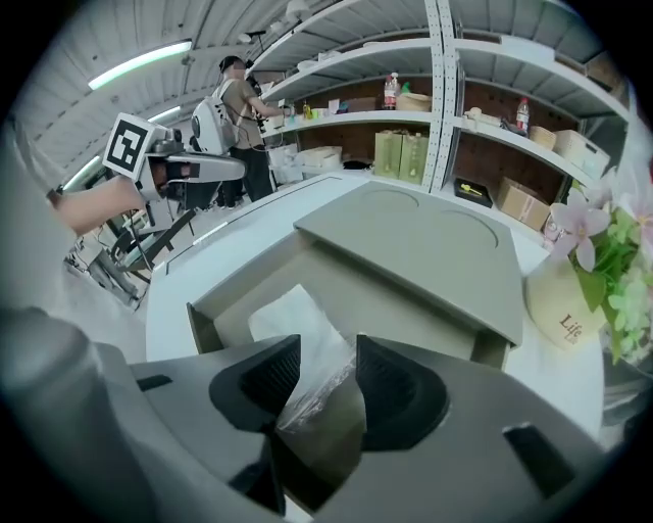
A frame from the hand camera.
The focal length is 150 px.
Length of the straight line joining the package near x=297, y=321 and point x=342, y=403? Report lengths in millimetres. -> It comes to 76 millimetres.
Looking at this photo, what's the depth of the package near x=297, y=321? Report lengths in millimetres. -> 133 millimetres, roughly.
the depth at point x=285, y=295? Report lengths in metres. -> About 0.154 metres from the camera.
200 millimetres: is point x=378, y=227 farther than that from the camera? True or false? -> false
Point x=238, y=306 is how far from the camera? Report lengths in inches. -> I'd say 6.1 inches.
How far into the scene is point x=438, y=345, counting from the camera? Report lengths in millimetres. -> Point x=438, y=345 sits about 106 millimetres away.
